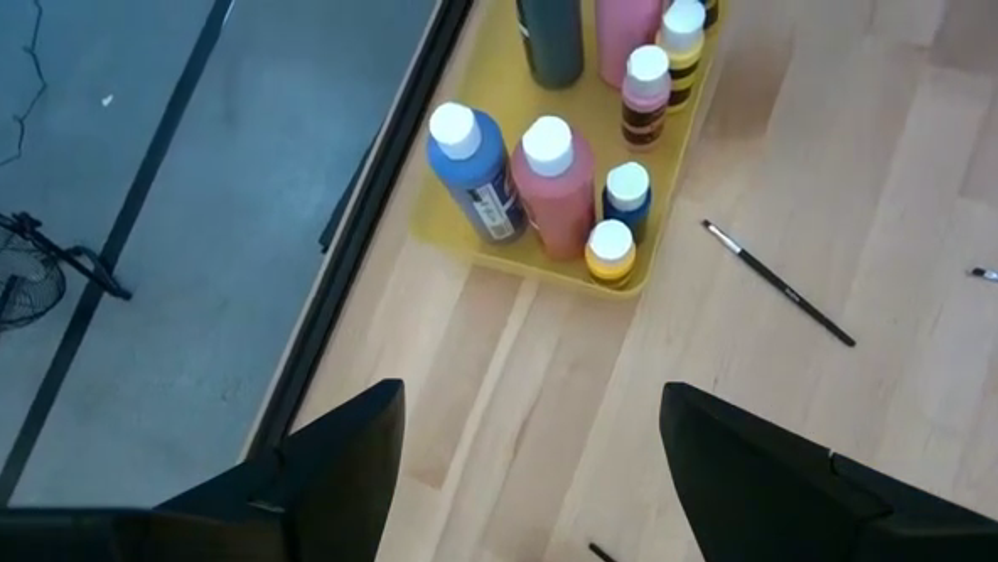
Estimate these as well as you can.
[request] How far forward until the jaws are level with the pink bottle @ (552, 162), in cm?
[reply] 22.1 cm
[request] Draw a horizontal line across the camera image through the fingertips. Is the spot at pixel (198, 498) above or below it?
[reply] below
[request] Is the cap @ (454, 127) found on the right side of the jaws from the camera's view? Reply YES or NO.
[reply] NO
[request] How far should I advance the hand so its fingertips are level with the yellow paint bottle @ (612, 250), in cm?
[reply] 24.3 cm
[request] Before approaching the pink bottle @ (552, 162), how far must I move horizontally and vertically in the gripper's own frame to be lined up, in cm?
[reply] right by 2.9 cm / up by 2.8 cm
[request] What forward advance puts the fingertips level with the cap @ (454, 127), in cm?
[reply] 23.9 cm
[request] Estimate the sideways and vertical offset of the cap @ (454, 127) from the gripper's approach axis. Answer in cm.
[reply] left by 2.6 cm / up by 4.6 cm
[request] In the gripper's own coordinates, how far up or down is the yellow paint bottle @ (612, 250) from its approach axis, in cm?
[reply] down by 2.8 cm
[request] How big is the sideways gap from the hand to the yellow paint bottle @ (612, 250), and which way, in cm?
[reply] right by 7.3 cm
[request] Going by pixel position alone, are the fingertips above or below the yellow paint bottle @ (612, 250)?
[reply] below
